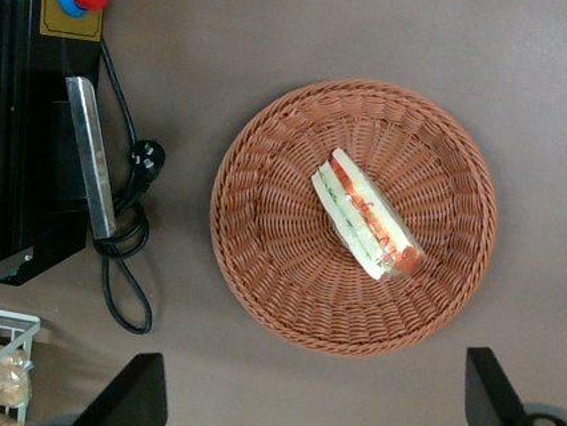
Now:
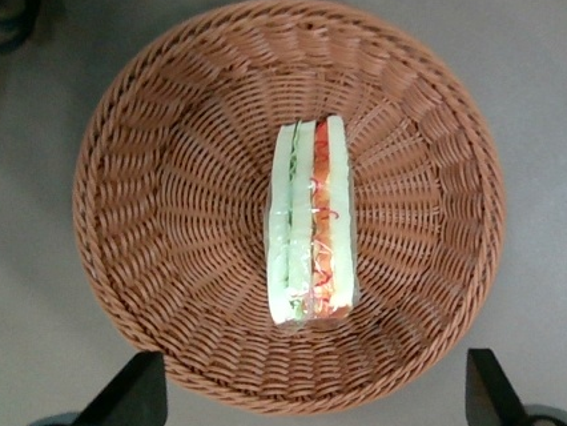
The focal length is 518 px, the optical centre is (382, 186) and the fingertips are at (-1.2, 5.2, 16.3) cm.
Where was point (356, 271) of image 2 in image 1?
[405, 226]
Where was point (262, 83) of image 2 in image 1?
[284, 160]
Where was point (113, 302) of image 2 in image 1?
[261, 312]
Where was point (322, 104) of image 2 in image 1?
[325, 148]
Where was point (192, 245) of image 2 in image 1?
[292, 261]
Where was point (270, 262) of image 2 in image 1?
[353, 250]
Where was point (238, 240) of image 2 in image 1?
[322, 250]
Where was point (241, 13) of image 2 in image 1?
[247, 134]
